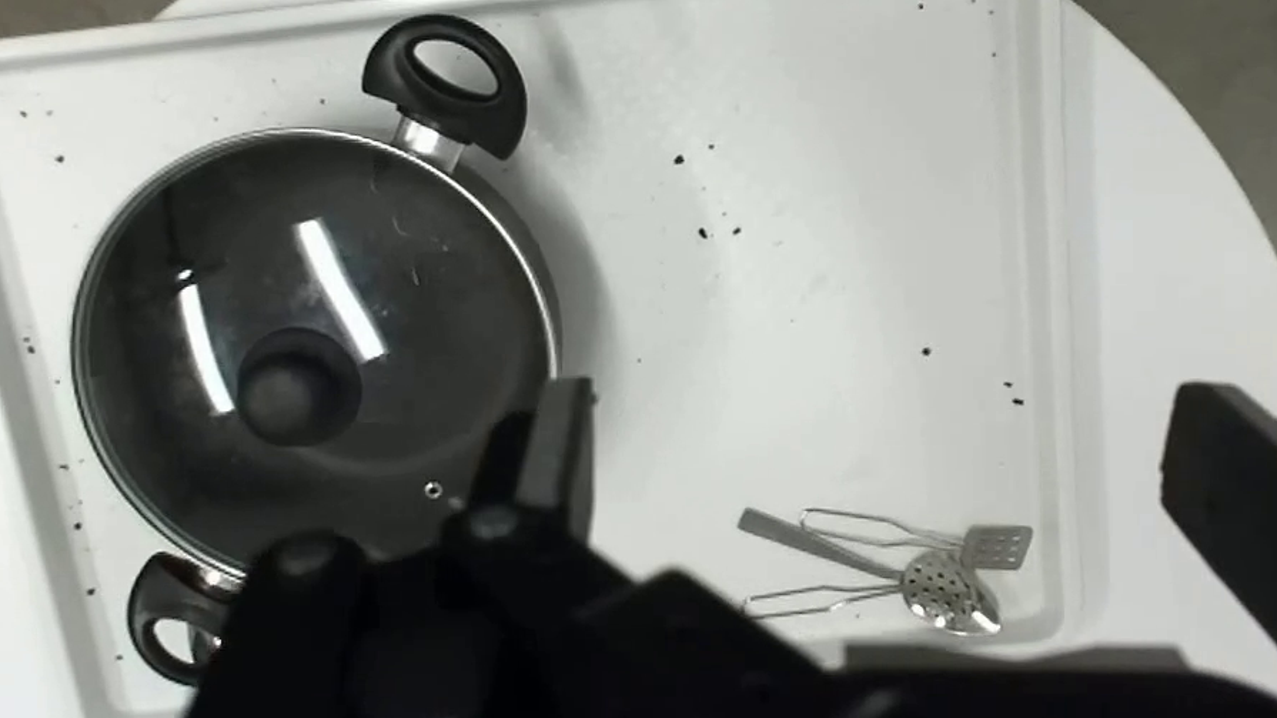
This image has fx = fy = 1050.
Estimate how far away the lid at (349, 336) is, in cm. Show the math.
Actual size ~ 25.3 cm
Opposite edges: (78, 405), (535, 290)
Apparent size = sqrt((535 - 78)**2 + (405 - 290)**2) = 471 px
Distance from the camera = focal length * actual size / apparent size = 1050 * 25.3 / 471 = 56.4 cm
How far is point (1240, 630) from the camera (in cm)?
66.7
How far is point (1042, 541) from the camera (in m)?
0.654
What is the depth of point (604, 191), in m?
0.611
